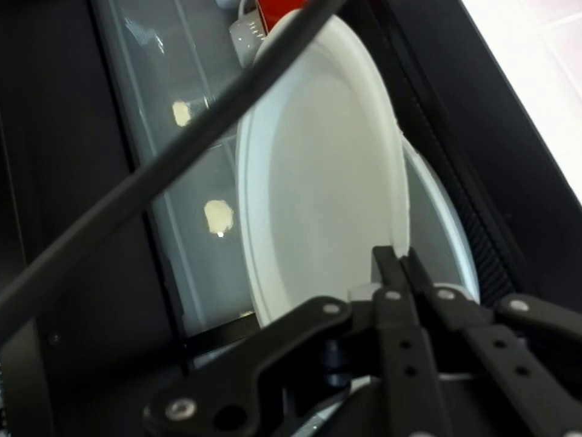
1. Who is nearer to the camera, the spot at (160, 211) or the white plate at (325, 164)?
the white plate at (325, 164)
2. Estimate the camera's range to the spot at (16, 163). Measure in cm.
34.9 cm
3. Measure the straight-line distance from the white plate at (325, 164) to the spot at (468, 38). Measure in cm.
14.8 cm
4. How far do you reckon the spot at (37, 175) is from the spot at (195, 295) in cm?
28.4 cm
5. Is the distance from the camera to the spot at (468, 38) smaller than the distance from the camera to the spot at (330, 220)?
no
6. What's the z-distance of the spot at (156, 97) from the camera in cm?
71.1 cm
